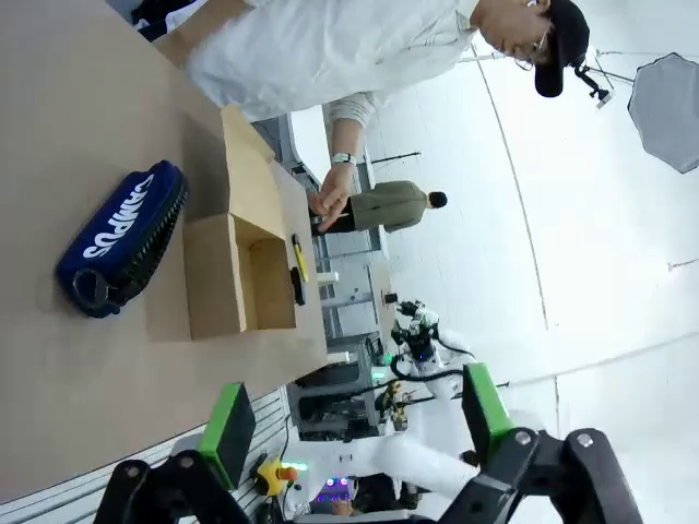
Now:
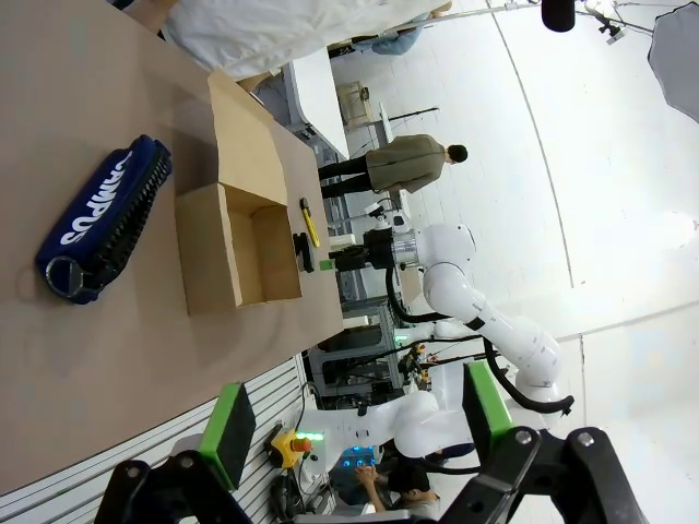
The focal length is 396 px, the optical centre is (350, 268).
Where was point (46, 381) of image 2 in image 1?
[60, 391]
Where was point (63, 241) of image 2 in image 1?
[86, 255]
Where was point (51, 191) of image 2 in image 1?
[74, 205]
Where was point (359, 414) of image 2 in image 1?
[344, 442]
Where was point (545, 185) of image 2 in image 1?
[523, 229]
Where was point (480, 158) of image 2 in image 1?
[459, 205]
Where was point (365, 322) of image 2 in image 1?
[346, 358]
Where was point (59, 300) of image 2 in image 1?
[75, 313]
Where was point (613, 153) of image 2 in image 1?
[590, 198]
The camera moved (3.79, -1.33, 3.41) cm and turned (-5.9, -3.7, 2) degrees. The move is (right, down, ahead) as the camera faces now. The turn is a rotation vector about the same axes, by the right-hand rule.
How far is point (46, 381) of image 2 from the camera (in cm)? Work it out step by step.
Same point in image 1: (60, 391)
Lens distortion: too large to triangulate
Depth by eye ≈ 29.3 cm
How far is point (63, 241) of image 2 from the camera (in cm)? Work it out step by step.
Same point in image 1: (86, 255)
Lens distortion: too large to triangulate
Depth by eye ≈ 31.8 cm
